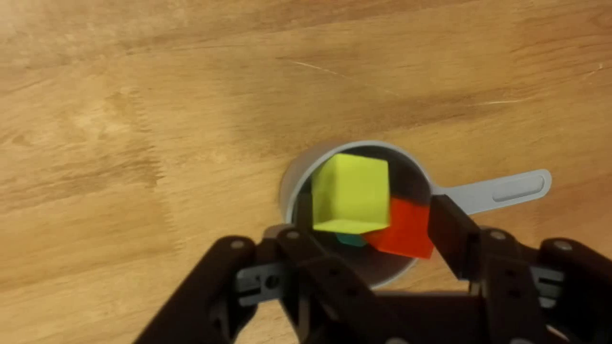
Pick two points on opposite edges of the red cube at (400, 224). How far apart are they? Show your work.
Physical size ≈ 3.0 cm
Endpoints: (395, 254), (406, 200)
Size in pixels = √((406 − 395)² + (254 − 200)²) = 55 px
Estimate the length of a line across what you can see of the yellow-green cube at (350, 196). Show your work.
Physical size ≈ 4.1 cm
Endpoints: (349, 154), (351, 234)
Size in pixels = √((351 − 349)² + (234 − 154)²) = 80 px
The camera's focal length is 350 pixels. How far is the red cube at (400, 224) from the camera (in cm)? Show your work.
Distance from the camera = focal length × physical size / size in pixels = 350 × 3.0 / 55 = 19.1 cm
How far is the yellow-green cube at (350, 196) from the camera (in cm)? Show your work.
Distance from the camera = focal length × physical size / size in pixels = 350 × 4.1 / 80 = 17.9 cm
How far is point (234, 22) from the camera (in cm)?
20.7
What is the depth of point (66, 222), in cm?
20.8
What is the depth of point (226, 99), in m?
0.216
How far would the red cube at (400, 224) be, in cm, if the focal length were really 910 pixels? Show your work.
Distance from the camera = focal length × physical size / size in pixels = 910 × 3.0 / 55 = 49.6 cm
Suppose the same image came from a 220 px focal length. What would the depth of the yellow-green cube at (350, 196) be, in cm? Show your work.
Distance from the camera = focal length × physical size / size in pixels = 220 × 4.1 / 80 = 11.3 cm
